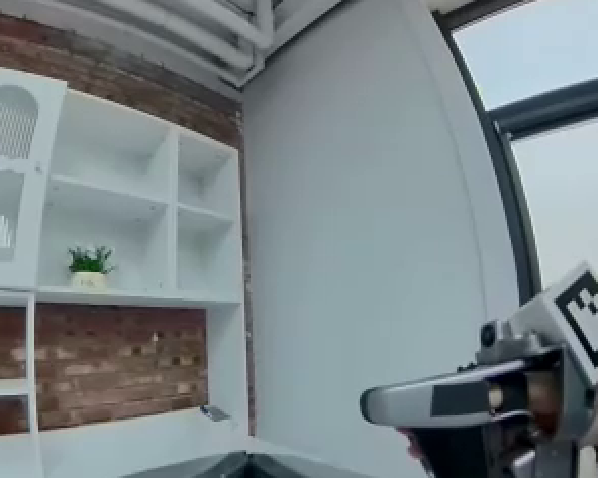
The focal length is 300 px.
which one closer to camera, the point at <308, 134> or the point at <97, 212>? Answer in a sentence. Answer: When the point at <308, 134> and the point at <97, 212> are compared by distance to the camera, the closer is the point at <97, 212>.
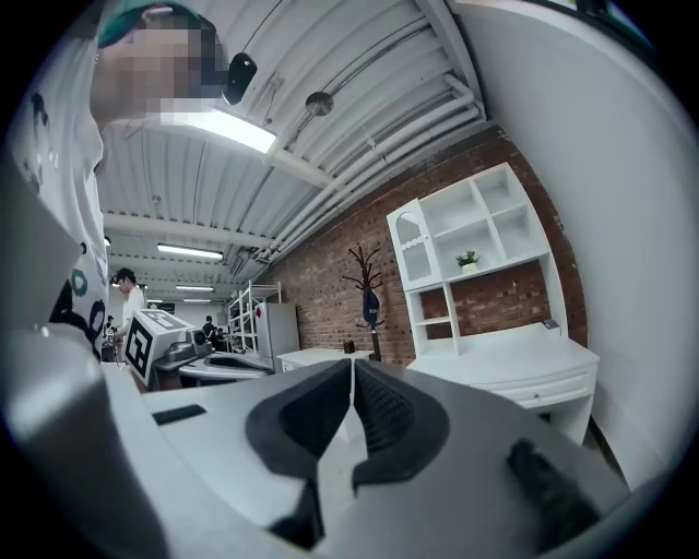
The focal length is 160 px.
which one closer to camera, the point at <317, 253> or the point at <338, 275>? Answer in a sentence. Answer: When the point at <317, 253> and the point at <338, 275> are compared by distance to the camera, the closer is the point at <338, 275>.
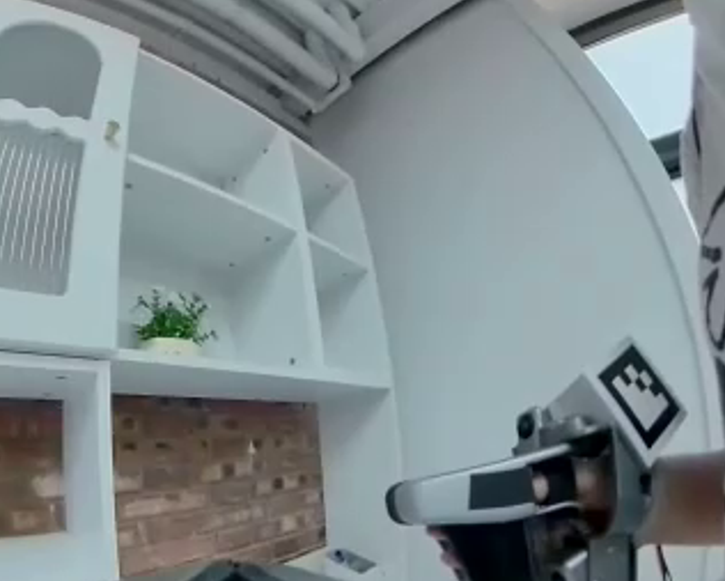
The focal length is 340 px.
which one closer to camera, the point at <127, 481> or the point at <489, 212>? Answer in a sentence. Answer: When the point at <127, 481> and the point at <489, 212> are compared by distance to the camera, the closer is the point at <127, 481>.
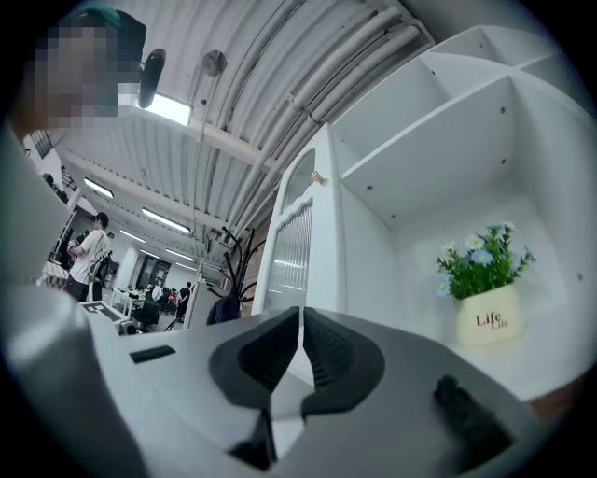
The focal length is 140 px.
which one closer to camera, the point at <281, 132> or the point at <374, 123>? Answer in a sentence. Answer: When the point at <281, 132> and the point at <374, 123> are compared by distance to the camera, the closer is the point at <374, 123>.
